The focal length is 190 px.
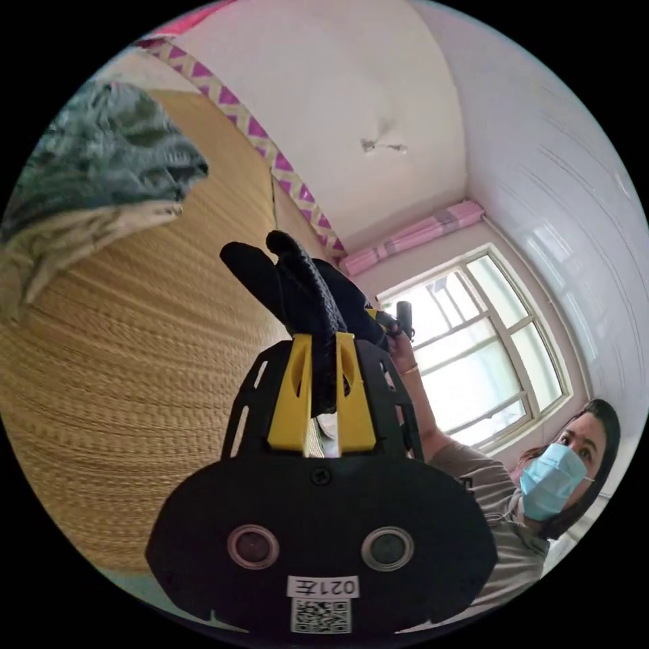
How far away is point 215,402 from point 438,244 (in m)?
3.42

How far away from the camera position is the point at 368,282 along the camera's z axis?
9.675 feet

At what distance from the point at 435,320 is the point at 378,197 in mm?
1984

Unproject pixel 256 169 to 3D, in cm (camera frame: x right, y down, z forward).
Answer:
(-57.1, -132.4, 116.9)

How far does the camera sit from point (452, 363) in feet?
7.66

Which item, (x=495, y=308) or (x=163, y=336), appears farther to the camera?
(x=495, y=308)

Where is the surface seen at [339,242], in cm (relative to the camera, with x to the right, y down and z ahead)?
(20.7, -144.3, 291.5)

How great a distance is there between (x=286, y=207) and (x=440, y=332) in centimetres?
254.1

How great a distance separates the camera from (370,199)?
2.32 meters

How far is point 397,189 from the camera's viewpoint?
2.23m

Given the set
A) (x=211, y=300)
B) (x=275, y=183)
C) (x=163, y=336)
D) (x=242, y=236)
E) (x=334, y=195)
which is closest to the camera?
(x=163, y=336)

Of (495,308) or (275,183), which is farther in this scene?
(495,308)

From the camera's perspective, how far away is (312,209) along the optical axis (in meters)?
2.30

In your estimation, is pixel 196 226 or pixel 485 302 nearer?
pixel 196 226

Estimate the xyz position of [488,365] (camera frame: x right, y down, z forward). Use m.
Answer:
(2.278, 0.478, 2.089)

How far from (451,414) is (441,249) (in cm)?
246.3

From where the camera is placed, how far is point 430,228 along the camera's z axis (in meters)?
2.49

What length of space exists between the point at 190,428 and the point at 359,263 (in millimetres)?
3043

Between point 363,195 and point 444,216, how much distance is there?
1.43 metres

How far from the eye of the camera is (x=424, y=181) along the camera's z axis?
2.12 metres

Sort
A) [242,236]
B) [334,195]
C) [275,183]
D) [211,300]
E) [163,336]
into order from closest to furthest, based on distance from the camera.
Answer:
[163,336] < [211,300] < [242,236] < [275,183] < [334,195]

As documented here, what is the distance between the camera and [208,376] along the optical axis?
12.61 inches

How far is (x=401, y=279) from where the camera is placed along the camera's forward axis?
2741 mm
